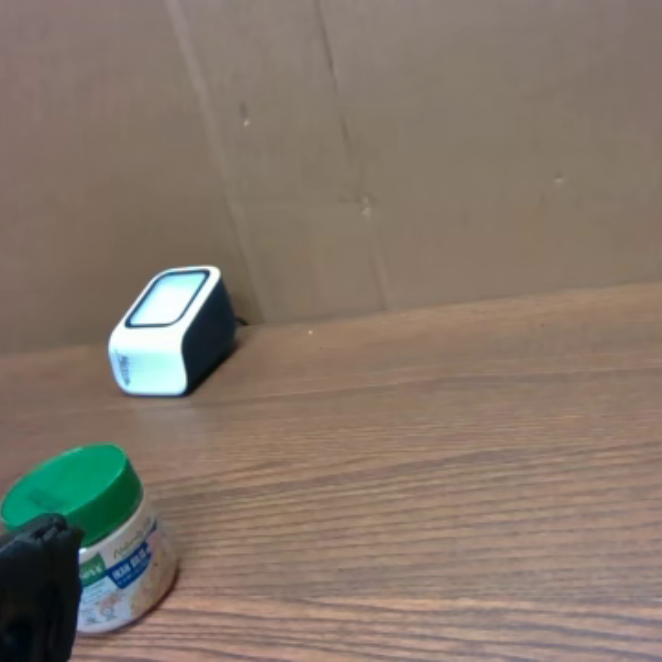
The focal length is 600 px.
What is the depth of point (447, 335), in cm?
57.4
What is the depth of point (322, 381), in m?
0.54
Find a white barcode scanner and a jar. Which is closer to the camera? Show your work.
White barcode scanner: at (170, 342), depth ≈ 55.2 cm
Jar: at (85, 486), depth ≈ 31.3 cm
Depths: 31.3 < 55.2
Answer: jar
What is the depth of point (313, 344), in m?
0.62
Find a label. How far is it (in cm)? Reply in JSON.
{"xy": [125, 563], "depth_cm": 31.8}
